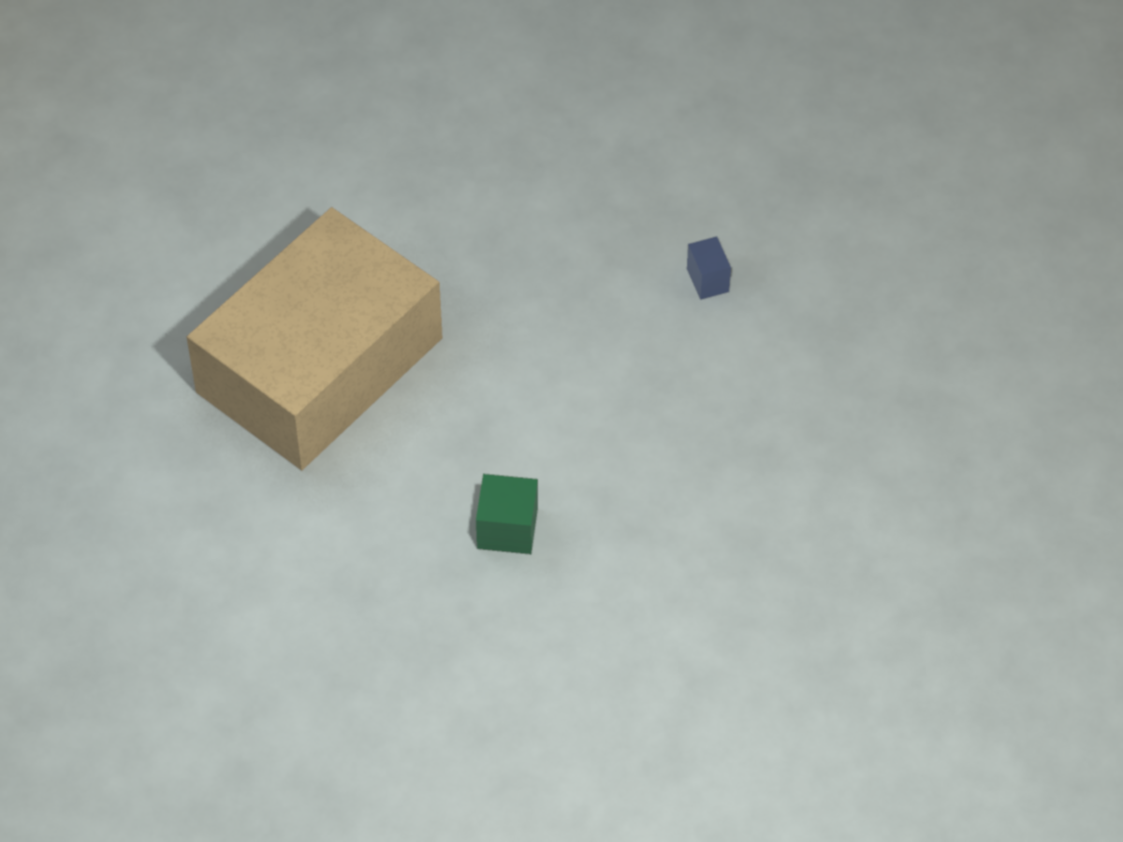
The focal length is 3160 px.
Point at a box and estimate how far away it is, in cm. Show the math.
Position in the image: (315, 338)
Endpoints: (229, 417), (401, 255)
Span in the image = sqrt((401 - 229)^2 + (417 - 255)^2) = 236 px
Physical span ≈ 22.3 cm
Depth = focal length * physical span / span in the image = 3160 * 22.3 / 236 = 298.6 cm
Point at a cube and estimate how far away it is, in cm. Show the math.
Position in the image: (506, 514)
Endpoints: (503, 551), (510, 476)
Span in the image = sqrt((510 - 503)^2 + (551 - 476)^2) = 75 px
Physical span ≈ 7.1 cm
Depth = focal length * physical span / span in the image = 3160 * 7.1 / 75 = 299.1 cm
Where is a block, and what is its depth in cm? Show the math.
Position in the image: (708, 268)
Endpoints: (701, 241), (716, 295)
Span in the image = sqrt((716 - 701)^2 + (295 - 241)^2) = 56 px
Physical span ≈ 5.5 cm
Depth = focal length * physical span / span in the image = 3160 * 5.5 / 56 = 310.4 cm
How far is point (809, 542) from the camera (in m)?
2.931
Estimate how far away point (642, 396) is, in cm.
302.2
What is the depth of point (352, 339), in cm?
294.3
